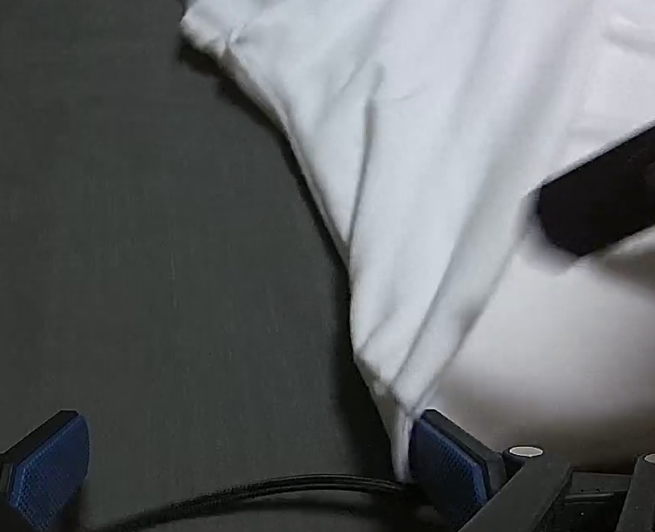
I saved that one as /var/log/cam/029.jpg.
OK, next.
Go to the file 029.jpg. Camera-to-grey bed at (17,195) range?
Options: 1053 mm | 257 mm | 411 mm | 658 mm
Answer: 257 mm
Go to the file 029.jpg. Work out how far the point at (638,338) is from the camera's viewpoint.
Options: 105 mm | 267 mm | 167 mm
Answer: 167 mm
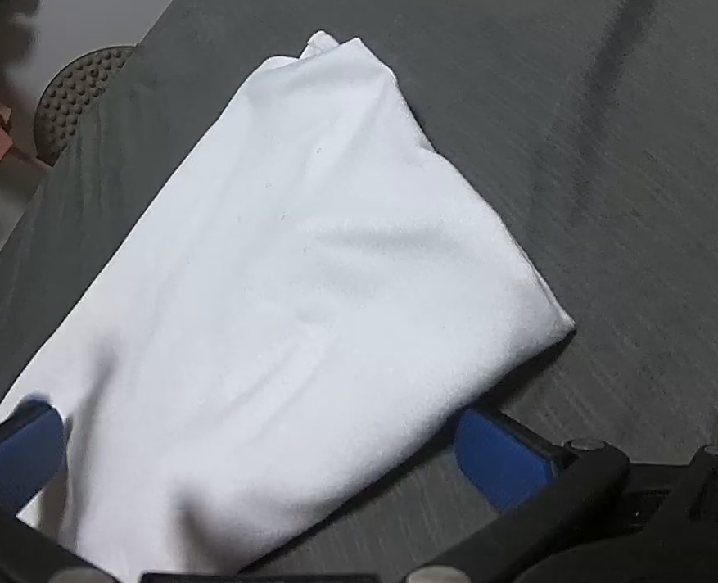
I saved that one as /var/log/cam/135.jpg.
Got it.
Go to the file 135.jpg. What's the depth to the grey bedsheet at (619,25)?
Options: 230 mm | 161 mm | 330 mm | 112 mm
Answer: 161 mm
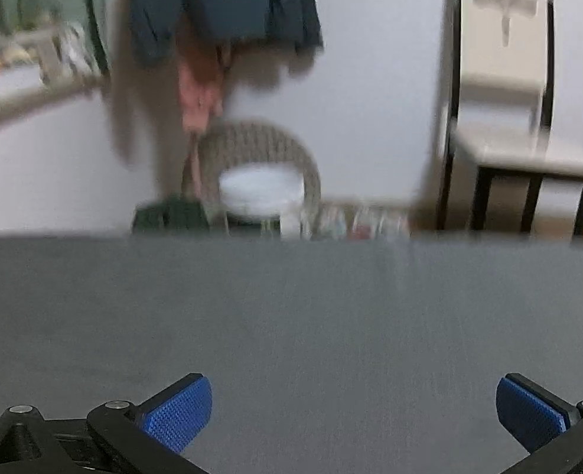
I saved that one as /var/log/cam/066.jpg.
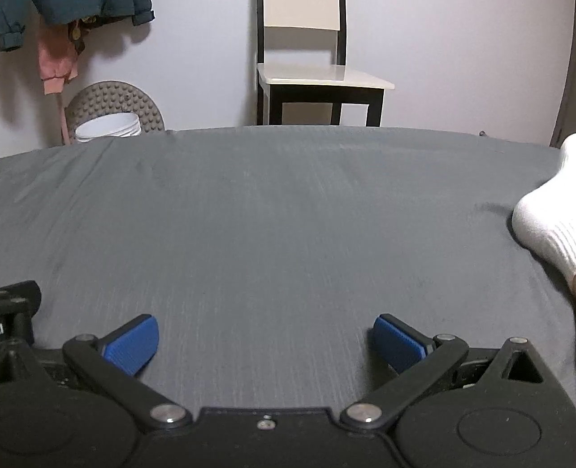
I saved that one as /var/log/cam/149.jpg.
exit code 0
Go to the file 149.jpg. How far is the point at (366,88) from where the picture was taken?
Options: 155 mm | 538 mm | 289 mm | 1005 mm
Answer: 1005 mm
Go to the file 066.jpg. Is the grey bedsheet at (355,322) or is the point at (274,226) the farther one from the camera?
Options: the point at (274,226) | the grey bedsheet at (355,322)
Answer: the point at (274,226)
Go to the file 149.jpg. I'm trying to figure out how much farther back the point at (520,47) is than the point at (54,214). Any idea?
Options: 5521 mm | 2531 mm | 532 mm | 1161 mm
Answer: 1161 mm
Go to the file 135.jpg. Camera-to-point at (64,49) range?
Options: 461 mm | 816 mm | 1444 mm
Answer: 1444 mm
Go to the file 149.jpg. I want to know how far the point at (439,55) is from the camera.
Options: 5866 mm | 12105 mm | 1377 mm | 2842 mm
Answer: 1377 mm
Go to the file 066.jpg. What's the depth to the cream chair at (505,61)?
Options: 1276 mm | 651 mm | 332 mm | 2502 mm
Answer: 1276 mm
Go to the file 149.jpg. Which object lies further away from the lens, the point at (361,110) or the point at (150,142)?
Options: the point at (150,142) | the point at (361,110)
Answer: the point at (361,110)
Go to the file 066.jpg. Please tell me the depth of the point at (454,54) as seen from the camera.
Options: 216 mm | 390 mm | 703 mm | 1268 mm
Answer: 1268 mm
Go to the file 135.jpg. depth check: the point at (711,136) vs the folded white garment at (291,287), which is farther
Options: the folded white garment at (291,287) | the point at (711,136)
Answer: the folded white garment at (291,287)
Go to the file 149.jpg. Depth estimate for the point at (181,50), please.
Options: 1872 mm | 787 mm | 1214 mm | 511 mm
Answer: 1214 mm
